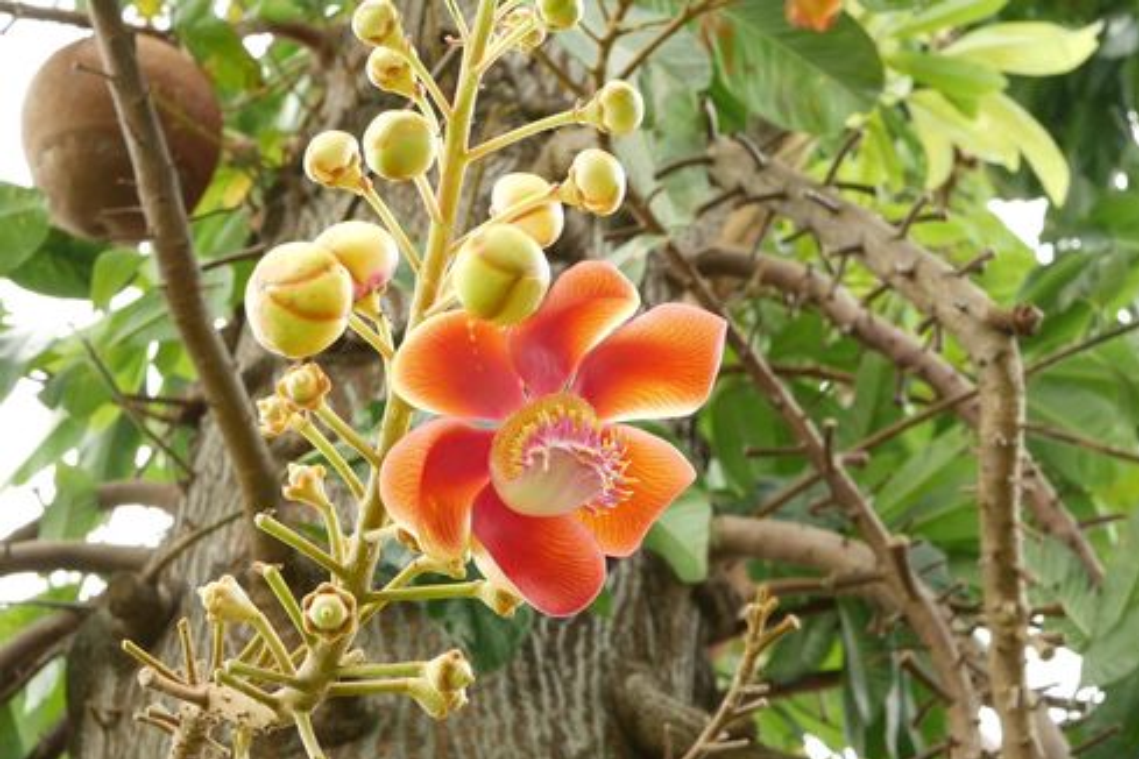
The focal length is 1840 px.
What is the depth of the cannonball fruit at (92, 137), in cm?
165.2
